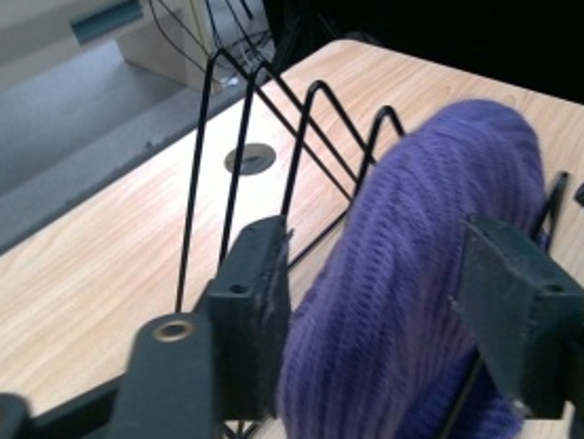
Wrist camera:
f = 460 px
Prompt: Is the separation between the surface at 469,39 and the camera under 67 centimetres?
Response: No.

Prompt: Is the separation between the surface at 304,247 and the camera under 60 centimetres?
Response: Yes.

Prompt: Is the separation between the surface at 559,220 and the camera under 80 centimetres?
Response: Yes.

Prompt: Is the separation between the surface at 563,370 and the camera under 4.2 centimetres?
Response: No.

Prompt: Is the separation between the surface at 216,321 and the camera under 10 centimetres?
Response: Yes.

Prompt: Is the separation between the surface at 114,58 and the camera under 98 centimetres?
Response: No.

